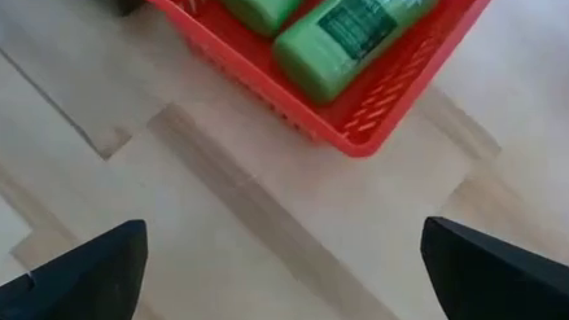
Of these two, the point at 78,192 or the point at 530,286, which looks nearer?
the point at 530,286

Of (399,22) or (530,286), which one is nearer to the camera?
(530,286)

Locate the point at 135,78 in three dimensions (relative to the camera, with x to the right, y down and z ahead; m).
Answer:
(-0.072, -0.039, 0.201)

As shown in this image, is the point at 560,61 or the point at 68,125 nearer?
the point at 68,125

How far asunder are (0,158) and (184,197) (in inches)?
3.38

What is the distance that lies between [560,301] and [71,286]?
0.258 feet

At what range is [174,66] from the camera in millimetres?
205

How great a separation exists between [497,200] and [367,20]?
11.0cm

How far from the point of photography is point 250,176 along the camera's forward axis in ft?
0.657

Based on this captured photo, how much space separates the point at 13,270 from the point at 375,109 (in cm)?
17.0

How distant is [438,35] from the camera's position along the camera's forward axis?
0.586 feet

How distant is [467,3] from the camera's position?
0.177 metres

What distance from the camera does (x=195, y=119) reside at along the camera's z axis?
0.662ft

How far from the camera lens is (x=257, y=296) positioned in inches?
7.47

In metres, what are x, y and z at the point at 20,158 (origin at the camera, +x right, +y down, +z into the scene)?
(-0.121, -0.001, 0.185)

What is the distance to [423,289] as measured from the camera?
202 millimetres

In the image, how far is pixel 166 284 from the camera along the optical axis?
0.185 m
